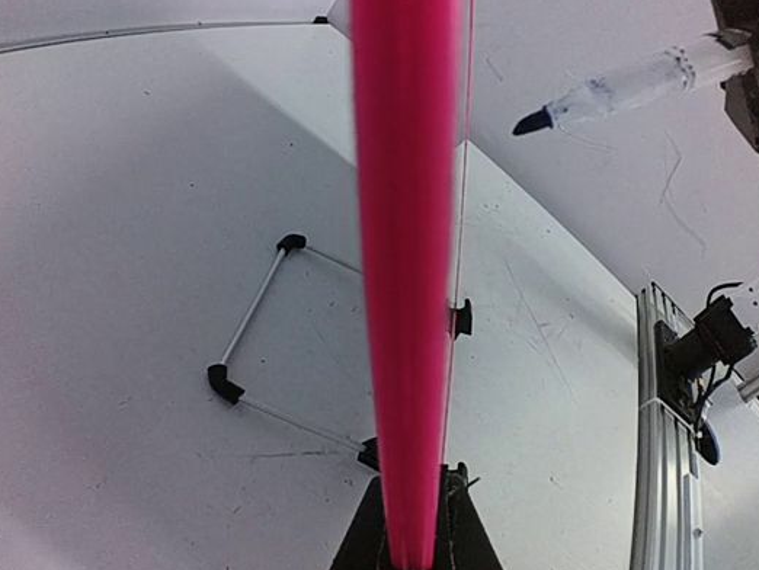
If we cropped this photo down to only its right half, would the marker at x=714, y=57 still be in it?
yes
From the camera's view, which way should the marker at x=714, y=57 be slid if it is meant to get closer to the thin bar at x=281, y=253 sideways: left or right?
left
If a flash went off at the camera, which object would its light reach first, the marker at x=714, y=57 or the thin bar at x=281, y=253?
the marker
